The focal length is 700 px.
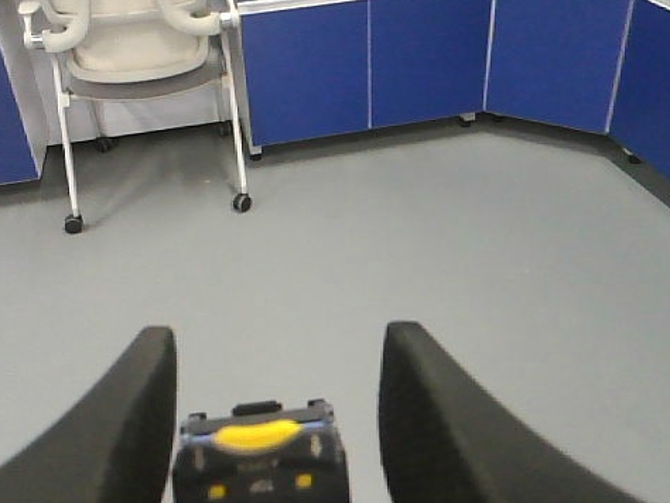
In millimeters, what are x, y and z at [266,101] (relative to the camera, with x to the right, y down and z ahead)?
(-210, -463, 2116)

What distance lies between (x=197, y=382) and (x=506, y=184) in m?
1.111

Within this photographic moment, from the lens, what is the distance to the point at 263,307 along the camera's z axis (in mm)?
1676

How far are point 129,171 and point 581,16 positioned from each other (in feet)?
4.773

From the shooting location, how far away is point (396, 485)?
0.111m

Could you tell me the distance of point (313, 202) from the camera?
80.69 inches

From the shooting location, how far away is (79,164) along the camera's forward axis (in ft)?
7.551

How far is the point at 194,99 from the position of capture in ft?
7.871

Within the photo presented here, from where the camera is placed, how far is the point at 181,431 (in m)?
0.108

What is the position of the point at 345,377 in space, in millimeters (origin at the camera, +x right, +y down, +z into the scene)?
(20, 263, 1490)

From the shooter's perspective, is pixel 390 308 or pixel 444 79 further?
pixel 444 79

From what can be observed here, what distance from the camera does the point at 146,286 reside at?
1753 mm

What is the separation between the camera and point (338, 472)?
10.4 cm

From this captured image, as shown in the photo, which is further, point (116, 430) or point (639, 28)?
point (639, 28)

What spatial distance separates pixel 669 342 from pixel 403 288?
56.9 cm

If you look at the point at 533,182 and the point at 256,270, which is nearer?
the point at 256,270

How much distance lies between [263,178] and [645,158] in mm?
1102

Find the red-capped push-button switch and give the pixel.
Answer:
[259,461]
